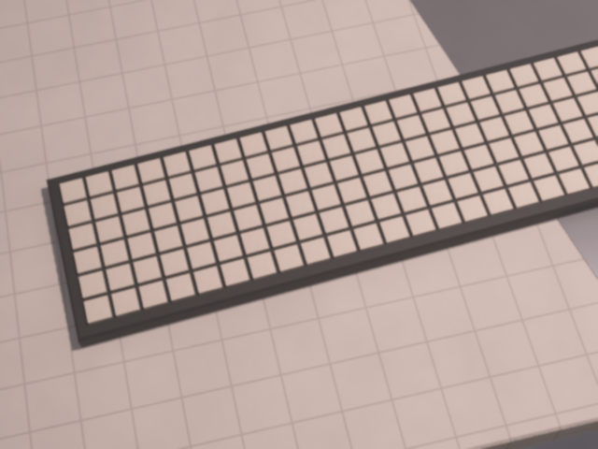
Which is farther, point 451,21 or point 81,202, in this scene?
point 451,21

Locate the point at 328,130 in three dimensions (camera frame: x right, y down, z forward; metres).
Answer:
(0.021, -0.068, 0.751)

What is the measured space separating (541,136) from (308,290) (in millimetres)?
203

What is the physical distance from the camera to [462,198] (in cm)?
72.6

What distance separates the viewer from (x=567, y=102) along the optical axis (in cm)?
75.7

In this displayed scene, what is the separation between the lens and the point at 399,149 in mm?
743

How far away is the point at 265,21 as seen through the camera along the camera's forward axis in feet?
2.693

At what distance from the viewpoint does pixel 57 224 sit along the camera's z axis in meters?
0.725

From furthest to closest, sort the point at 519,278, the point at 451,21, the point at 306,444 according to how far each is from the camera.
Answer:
1. the point at 451,21
2. the point at 519,278
3. the point at 306,444

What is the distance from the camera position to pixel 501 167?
0.733m

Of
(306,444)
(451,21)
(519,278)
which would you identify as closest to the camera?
(306,444)

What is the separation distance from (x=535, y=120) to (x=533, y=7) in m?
0.120

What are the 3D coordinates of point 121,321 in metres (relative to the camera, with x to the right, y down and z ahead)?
(-0.119, 0.065, 0.690)

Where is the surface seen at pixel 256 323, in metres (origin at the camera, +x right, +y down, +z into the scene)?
(-0.029, 0.067, 0.703)

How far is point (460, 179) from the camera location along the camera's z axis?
73.0 cm

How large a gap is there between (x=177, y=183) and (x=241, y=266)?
8.1cm

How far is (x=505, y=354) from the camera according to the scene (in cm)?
68.8

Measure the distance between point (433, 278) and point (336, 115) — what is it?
0.466ft

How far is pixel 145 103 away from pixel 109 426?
25.2 cm

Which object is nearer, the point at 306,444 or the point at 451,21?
the point at 306,444

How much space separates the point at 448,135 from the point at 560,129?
0.081m

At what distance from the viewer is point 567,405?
26.41 inches
